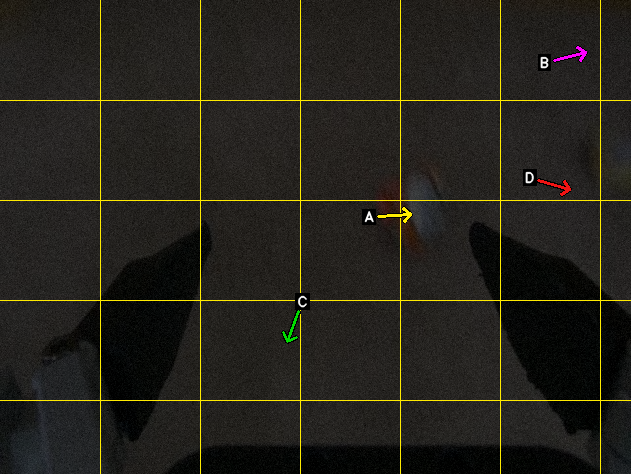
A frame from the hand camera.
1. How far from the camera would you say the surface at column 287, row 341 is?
13 inches
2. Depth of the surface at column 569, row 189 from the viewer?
17 inches
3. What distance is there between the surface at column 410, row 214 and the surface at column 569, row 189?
10 inches
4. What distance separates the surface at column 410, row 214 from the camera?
14 inches
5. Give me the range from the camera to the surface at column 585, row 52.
22 inches
